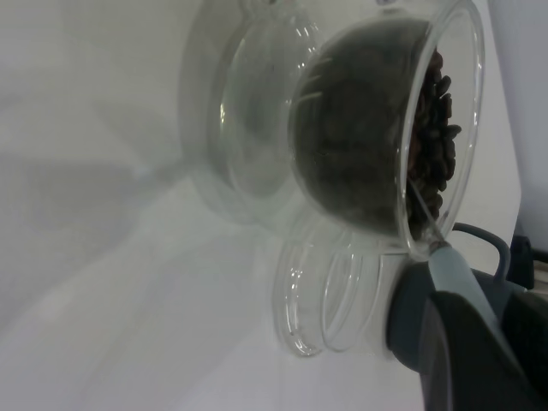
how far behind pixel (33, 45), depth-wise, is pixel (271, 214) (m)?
About 0.112 m
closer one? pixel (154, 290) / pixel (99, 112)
Pixel (99, 112)
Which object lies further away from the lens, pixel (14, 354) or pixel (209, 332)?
Pixel (209, 332)
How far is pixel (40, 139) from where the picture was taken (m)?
About 0.147 m
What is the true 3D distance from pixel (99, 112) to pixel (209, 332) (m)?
About 0.109 m
